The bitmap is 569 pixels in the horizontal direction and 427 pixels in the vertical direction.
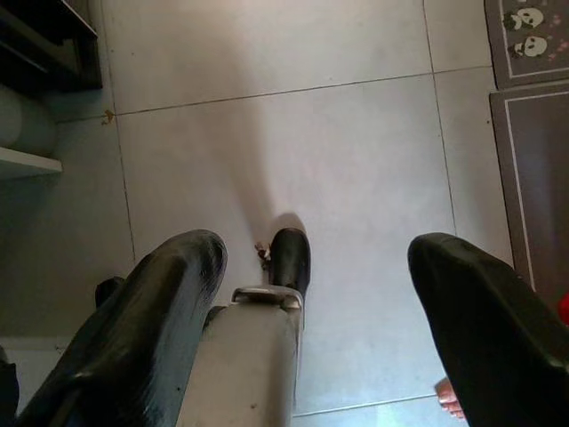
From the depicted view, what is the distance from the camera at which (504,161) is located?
64.8 centimetres

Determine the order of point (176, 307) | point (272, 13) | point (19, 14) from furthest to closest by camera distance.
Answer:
point (272, 13)
point (19, 14)
point (176, 307)

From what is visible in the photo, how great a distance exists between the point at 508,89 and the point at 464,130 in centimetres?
10.9

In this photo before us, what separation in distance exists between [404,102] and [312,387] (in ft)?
1.790

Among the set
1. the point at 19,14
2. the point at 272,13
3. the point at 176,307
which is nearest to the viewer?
the point at 176,307

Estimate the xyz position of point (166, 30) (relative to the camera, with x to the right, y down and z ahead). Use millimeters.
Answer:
(-217, -326, 645)

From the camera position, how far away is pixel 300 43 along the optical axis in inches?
25.36

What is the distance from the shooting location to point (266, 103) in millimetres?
644

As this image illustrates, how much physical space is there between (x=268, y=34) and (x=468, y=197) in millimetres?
466

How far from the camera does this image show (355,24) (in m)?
0.645

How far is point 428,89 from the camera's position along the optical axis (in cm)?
64.7

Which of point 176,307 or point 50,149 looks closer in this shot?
point 176,307

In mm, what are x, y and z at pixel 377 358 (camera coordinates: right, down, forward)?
(166, 272, 658)

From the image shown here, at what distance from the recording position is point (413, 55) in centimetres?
64.6

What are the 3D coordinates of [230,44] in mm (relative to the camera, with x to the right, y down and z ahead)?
(-101, -300, 644)

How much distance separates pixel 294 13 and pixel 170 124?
300mm

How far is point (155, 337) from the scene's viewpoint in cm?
6.0

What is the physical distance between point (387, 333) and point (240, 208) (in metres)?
0.351

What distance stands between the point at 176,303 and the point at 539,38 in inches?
32.08

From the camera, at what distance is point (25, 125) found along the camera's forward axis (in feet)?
1.830

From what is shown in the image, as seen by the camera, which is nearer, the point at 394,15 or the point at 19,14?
the point at 19,14

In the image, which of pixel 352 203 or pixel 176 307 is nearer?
pixel 176 307

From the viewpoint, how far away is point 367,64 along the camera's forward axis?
645 millimetres
